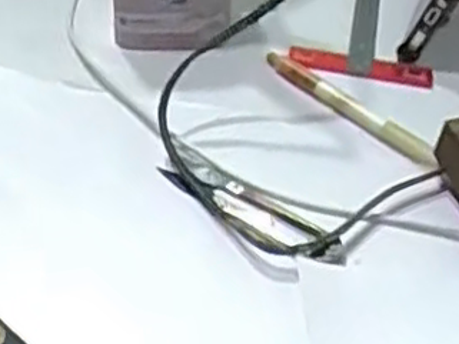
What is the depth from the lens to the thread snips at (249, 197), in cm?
44.8
